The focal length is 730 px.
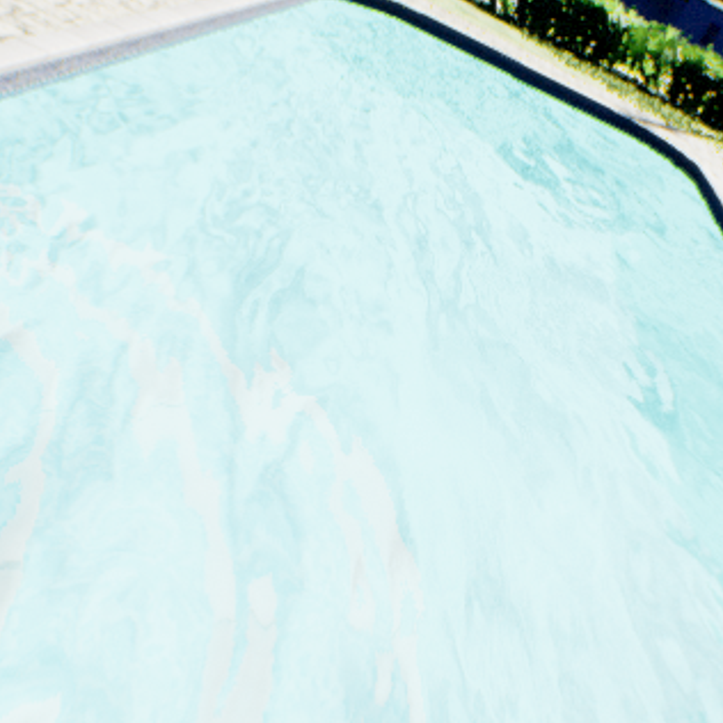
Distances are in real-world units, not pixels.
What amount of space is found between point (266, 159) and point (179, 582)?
11414 mm

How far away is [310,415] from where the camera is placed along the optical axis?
8.46 m

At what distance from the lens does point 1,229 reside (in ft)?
28.2

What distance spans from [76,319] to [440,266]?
7.54 meters

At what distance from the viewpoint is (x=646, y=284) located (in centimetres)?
1742

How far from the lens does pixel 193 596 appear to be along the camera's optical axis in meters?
5.00

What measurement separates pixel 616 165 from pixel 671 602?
1469 centimetres

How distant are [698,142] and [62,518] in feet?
68.9

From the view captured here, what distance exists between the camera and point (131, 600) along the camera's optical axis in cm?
484

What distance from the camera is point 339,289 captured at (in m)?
11.4

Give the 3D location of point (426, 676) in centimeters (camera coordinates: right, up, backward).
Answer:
(57, -263, -594)

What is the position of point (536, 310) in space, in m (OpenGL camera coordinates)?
(3.42, 0.97, -13.77)

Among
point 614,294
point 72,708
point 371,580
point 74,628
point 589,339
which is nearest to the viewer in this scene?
point 72,708

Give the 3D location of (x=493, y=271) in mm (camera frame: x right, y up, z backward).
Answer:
(2728, 1799, -14645)

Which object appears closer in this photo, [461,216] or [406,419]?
[406,419]

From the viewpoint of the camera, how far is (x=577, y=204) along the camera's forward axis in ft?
67.0

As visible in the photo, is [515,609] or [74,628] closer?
[74,628]

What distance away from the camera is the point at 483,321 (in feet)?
40.7

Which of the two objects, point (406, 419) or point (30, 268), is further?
point (406, 419)

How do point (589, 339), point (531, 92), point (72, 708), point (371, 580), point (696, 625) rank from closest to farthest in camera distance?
point (72, 708) → point (371, 580) → point (696, 625) → point (589, 339) → point (531, 92)

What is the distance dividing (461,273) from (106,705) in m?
10.8

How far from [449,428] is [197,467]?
3641 mm

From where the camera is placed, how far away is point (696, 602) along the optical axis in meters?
7.93
